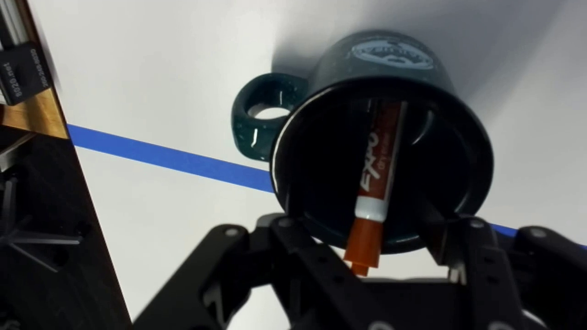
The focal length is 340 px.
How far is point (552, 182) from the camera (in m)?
0.24
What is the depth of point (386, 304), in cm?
8.7
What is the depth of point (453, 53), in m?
0.21
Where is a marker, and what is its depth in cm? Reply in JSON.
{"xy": [380, 160], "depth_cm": 17.6}
